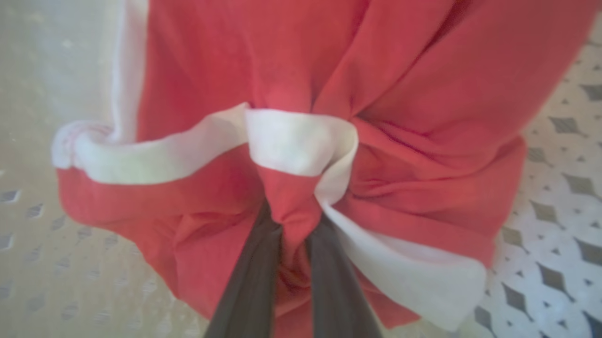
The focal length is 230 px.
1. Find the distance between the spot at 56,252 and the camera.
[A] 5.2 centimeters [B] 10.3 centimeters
B
